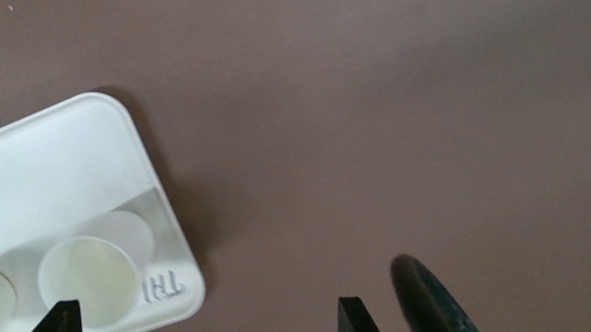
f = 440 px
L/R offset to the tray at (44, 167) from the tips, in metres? Left: 0.158 metres
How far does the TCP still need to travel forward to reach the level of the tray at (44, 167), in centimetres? 22.5 centimetres
